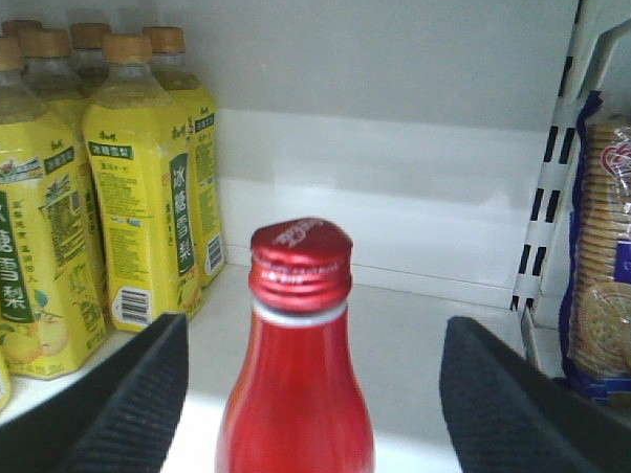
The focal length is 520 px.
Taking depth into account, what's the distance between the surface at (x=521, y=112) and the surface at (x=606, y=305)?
14.9 cm
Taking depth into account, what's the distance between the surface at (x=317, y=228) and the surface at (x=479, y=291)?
33.8 cm
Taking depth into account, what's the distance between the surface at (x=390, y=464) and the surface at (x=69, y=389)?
25.7 cm
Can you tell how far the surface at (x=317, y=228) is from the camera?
14.3 cm
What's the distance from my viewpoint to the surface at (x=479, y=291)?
44.7 cm
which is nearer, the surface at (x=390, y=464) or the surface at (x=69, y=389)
The surface at (x=69, y=389)
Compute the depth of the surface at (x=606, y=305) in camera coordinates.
33.2 cm
